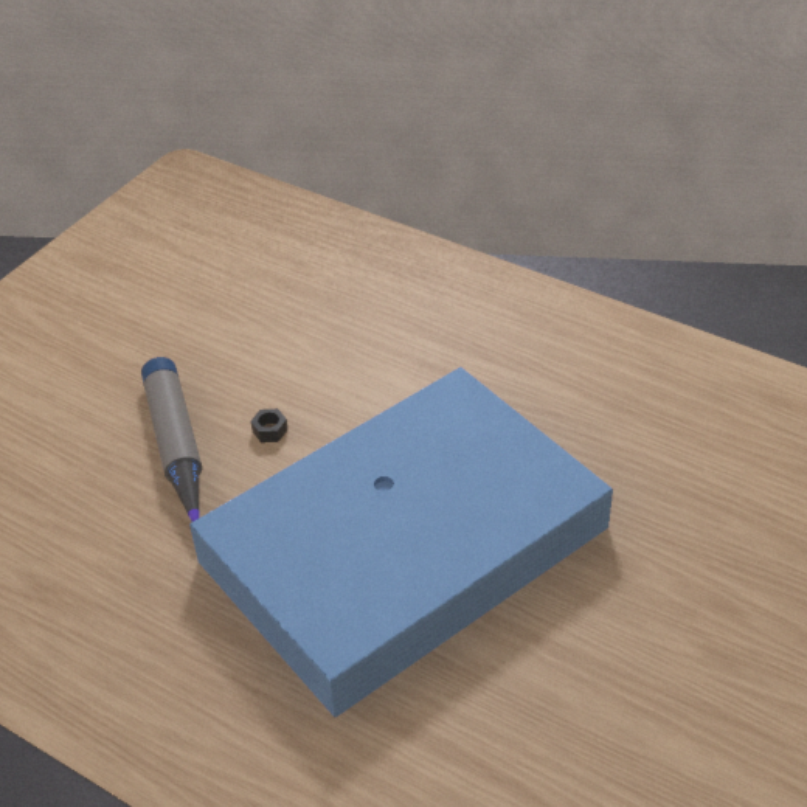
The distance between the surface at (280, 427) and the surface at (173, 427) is 54 millimeters.
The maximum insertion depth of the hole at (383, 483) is 4 millimeters.
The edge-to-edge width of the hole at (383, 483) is 9 millimeters.
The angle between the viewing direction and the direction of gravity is 45 degrees.
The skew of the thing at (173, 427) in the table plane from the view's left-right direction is 73 degrees.
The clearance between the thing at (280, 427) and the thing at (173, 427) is 29 millimeters.
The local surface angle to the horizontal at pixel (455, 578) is 0 degrees.
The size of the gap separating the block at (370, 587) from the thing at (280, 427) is 40 millimeters.
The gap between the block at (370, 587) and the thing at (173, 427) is 10 millimeters.
